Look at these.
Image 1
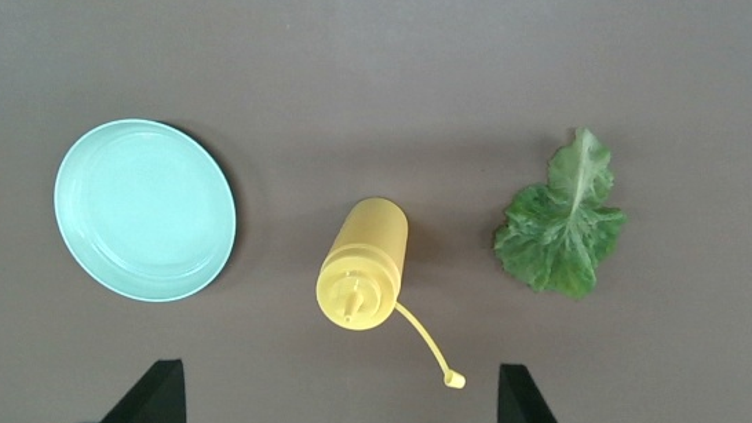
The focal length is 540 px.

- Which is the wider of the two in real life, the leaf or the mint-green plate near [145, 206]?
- The mint-green plate.
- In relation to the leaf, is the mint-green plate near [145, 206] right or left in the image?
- Left.
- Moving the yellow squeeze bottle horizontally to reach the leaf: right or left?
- Right.
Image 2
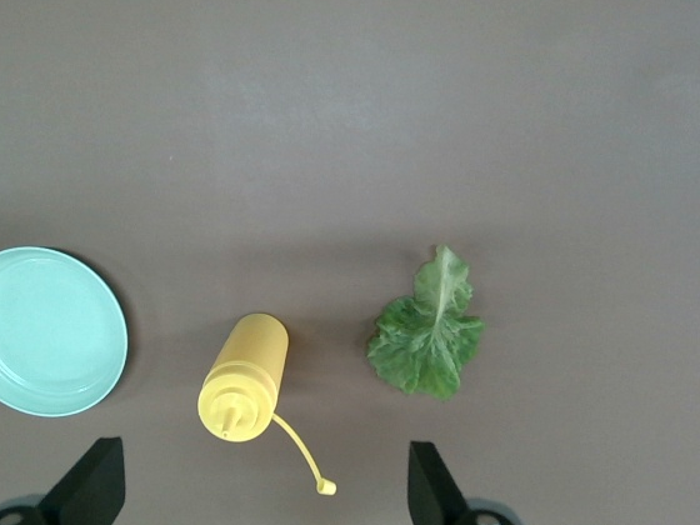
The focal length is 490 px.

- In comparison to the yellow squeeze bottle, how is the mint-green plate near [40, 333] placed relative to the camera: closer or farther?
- Farther.
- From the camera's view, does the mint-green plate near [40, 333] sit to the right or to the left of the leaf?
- Left.
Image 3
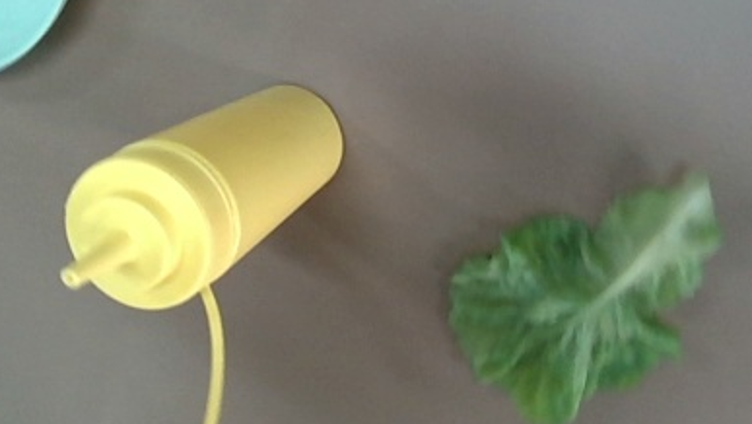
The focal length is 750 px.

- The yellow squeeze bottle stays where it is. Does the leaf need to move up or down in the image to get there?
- Up.
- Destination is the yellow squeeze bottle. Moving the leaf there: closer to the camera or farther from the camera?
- Closer.
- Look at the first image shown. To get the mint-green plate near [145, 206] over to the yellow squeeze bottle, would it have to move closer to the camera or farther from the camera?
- Closer.
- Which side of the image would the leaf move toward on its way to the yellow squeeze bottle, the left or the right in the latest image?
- Left.
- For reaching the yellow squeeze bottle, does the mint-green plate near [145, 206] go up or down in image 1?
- Down.
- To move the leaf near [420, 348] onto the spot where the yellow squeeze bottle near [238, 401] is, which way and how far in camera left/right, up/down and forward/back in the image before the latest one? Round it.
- Left 18 centimetres / down 2 centimetres / back 15 centimetres.
